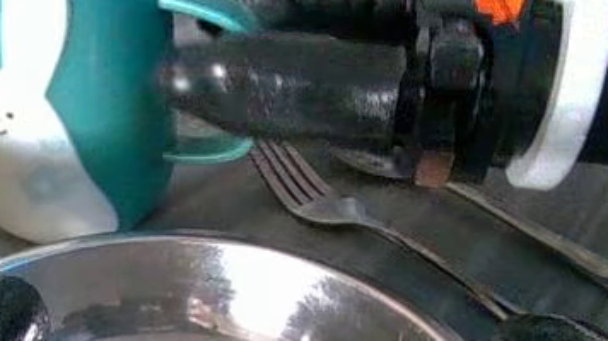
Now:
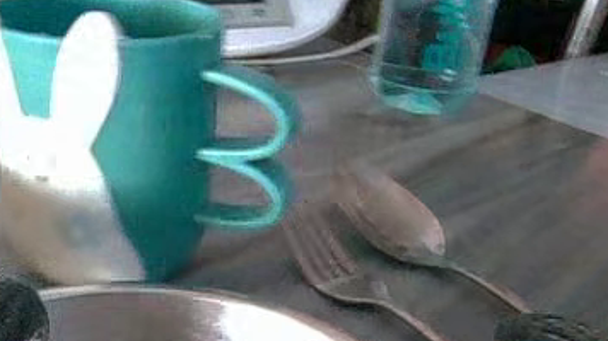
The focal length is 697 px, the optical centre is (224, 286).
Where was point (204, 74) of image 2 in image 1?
[160, 1]
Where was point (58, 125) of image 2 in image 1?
[10, 74]
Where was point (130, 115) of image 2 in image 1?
[86, 54]
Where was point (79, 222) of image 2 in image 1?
[43, 175]
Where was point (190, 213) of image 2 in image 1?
[158, 153]
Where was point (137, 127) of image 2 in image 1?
[95, 66]
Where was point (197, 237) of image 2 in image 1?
[166, 176]
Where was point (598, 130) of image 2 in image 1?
hidden
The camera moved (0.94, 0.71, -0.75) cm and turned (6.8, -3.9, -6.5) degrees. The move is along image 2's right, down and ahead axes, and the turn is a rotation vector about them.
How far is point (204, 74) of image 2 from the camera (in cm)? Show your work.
In image 1: (160, 1)
Lens distortion: small
Corrected for the turn = (160, 1) rotated by (-6.8, 3.9, 6.5) degrees = (236, 91)
Shift in x = 236 - 204 = 32 px
Pixels from centre = 236 - 224 = 12 px
Depth = (focal length * move right - pixels from centre * move ahead) / shift = (697 * 0.94 - 12 * (-0.75)) / 32 = (655.18 - (-9)) / 32 = 664.18 / 32 = 20.8 cm
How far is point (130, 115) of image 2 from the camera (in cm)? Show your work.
In image 1: (86, 54)
Lens distortion: small
Corrected for the turn = (86, 54) rotated by (-6.8, 3.9, 6.5) degrees = (160, 134)
Shift in x = 160 - 130 = 30 px
Pixels from centre = 160 - 224 = -64 px
Depth = (focal length * move right - pixels from centre * move ahead) / shift = (697 * 0.94 - (-64) * (-0.75)) / 30 = (655.18 - 48) / 30 = 607.18 / 30 = 20.2 cm
